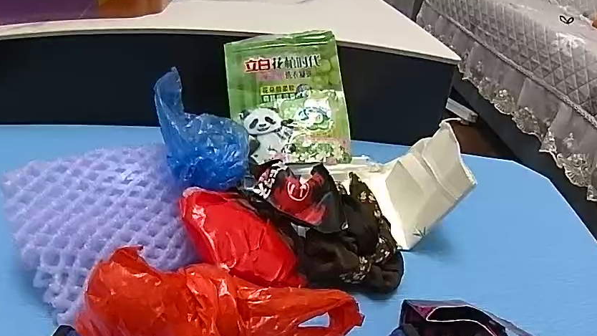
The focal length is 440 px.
(1) Planning a pinch grasp on the green packet seen at x=285, y=86: how wide is it? Use inches. Digits only.
Solution: 3.9
(2) which one is more distant the green packet seen at x=285, y=86 or the red wrapper seen at x=230, y=234
Solution: green packet
